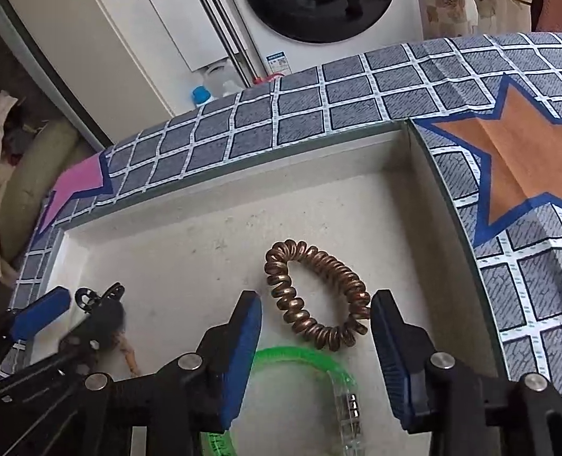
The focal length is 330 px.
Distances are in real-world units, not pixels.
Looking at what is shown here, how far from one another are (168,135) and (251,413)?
27.4 centimetres

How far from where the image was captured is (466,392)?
6.1 cm

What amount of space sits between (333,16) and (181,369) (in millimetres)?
1114

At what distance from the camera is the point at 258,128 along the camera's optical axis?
26.3 cm

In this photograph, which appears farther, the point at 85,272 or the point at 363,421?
the point at 85,272

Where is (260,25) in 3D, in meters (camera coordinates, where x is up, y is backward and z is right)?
(0.674, -0.937, -0.085)

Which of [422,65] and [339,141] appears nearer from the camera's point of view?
[339,141]

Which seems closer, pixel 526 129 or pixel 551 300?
pixel 551 300

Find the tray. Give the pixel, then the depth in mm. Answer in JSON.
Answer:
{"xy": [244, 196], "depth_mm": 209}

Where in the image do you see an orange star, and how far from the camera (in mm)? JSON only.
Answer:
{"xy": [534, 164], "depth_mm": 150}

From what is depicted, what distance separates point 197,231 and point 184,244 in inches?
0.50

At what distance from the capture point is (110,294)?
0.658 feet

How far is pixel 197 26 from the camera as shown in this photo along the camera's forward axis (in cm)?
95.1

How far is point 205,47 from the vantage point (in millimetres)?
1024

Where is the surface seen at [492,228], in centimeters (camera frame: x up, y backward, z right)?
(-0.1, -14.4, 11.0)

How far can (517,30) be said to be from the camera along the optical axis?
20.96 inches

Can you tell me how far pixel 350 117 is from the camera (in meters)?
0.230

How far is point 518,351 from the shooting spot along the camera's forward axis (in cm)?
10.8

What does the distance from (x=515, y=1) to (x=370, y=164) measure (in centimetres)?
74.2

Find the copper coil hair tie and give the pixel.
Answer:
(318, 296)

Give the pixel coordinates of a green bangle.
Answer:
[291, 428]
